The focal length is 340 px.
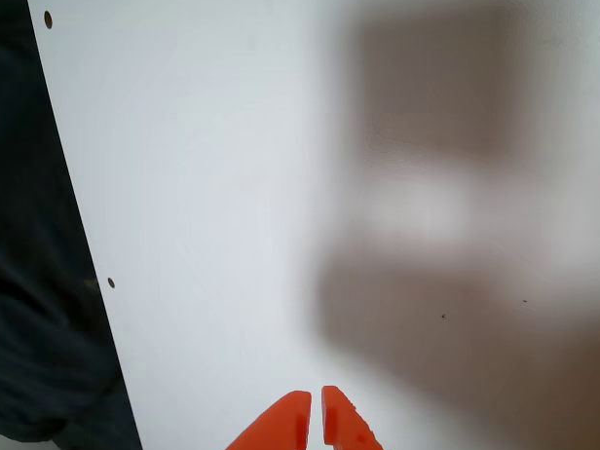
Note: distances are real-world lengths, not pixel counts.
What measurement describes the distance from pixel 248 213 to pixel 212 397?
4.90 inches

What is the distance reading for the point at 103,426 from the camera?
63.2 cm

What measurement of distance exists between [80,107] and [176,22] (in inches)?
3.46

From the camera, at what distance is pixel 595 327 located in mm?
81

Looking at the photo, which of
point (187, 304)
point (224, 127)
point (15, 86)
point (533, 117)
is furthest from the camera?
point (15, 86)

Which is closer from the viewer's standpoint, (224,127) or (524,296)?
(524,296)

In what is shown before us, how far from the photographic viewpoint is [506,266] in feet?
0.289

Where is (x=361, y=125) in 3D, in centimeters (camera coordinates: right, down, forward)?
(1.8, -2.8, 9.7)

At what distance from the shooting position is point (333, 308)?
124 millimetres

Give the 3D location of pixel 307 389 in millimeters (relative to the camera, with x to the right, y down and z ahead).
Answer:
(3, 71, 146)

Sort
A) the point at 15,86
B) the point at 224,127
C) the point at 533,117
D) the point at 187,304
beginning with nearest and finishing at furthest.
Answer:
the point at 533,117, the point at 224,127, the point at 187,304, the point at 15,86

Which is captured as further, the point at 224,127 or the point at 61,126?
the point at 61,126

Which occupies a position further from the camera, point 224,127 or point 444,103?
point 224,127

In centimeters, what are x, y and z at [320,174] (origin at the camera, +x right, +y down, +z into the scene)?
(0.7, -1.6, 10.9)

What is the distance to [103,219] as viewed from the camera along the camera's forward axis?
7.88 inches

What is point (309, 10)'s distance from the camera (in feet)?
0.312

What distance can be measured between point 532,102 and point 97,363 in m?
0.522

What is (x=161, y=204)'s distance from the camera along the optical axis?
163 millimetres

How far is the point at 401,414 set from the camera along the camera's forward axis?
12.2 cm

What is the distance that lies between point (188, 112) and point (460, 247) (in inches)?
4.27

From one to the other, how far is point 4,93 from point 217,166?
27.0cm

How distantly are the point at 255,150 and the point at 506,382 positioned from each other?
107 mm

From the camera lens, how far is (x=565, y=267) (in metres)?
0.081
